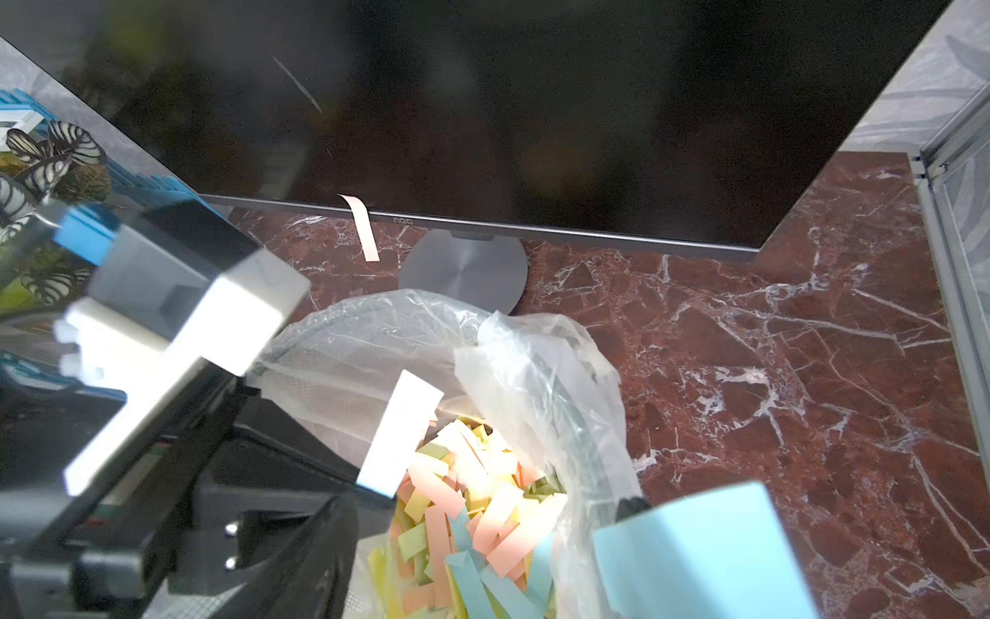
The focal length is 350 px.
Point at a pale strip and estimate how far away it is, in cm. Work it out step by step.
Position in the image: (398, 434)
Edges: (377, 493), (425, 381)
Size in pixels = sqrt((425 - 377)**2 + (493 - 381)**2) = 122 px
Physical size ~ 5.8 cm
Distance from the camera = focal length * physical size / size in pixels = 350 * 5.8 / 122 = 16.6 cm
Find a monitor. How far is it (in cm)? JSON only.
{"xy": [482, 107], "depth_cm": 21.9}
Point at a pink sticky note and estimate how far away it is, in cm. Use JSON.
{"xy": [362, 232], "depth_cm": 37.6}
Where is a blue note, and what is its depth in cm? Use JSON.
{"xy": [696, 552], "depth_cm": 5.8}
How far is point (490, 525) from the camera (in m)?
0.31
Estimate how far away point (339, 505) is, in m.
0.09
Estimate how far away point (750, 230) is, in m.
0.24
